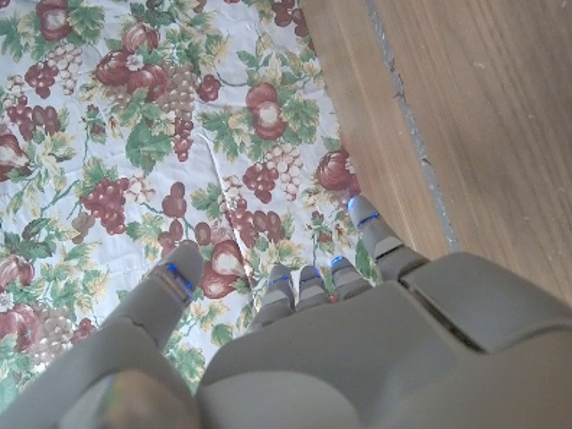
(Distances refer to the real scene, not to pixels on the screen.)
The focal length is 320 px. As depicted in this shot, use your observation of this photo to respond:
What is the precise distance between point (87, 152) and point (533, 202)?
24.06 inches

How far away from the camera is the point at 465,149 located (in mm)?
209

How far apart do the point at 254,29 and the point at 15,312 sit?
57.6 centimetres

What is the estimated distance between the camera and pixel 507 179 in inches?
7.01

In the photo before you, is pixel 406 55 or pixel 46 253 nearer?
pixel 406 55

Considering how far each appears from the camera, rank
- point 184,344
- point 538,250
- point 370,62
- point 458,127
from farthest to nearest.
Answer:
point 184,344
point 370,62
point 458,127
point 538,250

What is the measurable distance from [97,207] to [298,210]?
327mm

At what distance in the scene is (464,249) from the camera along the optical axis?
246 millimetres

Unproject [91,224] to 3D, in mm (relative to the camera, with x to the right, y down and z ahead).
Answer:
(-312, 16, 536)

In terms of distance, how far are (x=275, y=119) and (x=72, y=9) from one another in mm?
411

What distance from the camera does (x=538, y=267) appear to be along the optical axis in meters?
0.173

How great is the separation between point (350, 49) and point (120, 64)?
0.419 m

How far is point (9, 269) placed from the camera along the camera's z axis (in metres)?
0.532

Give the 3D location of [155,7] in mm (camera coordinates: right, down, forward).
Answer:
(-230, -335, 595)

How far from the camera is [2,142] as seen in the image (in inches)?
22.45

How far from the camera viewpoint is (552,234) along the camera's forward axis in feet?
0.512

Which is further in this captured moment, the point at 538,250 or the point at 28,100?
the point at 28,100

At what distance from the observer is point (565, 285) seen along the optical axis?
0.157 metres

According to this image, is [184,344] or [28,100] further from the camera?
[28,100]

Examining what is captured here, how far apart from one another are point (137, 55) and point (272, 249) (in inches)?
15.39

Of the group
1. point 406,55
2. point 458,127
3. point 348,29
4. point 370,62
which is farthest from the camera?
point 348,29

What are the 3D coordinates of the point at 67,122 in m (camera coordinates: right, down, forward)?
(-0.368, -0.142, 0.568)

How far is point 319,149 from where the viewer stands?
21.42 inches
